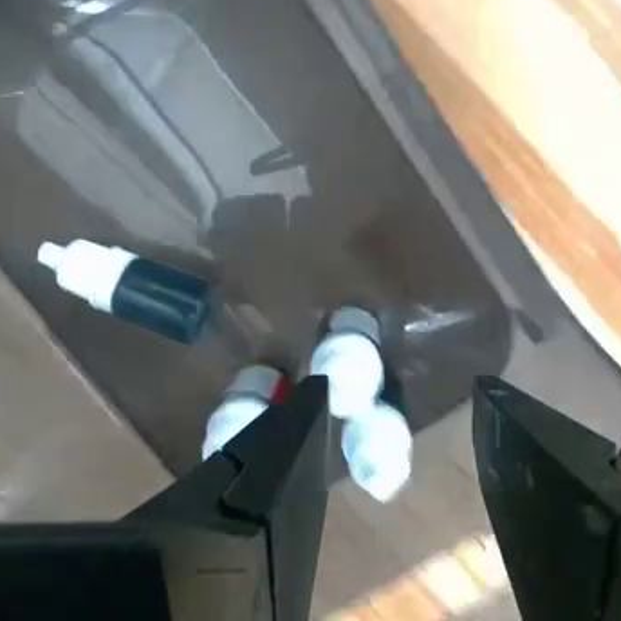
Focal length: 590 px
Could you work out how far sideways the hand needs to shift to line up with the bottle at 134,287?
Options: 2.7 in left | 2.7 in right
2.7 in left
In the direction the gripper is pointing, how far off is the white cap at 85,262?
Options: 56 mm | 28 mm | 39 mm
56 mm
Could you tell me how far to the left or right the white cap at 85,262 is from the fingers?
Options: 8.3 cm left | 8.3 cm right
8.3 cm left
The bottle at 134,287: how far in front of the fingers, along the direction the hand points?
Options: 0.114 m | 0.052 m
0.052 m
